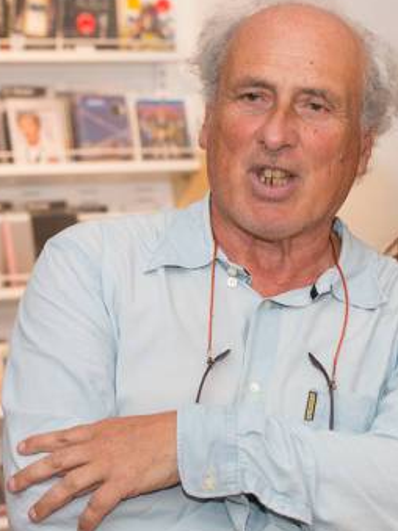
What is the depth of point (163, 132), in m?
5.254
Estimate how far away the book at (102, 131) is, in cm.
518.0
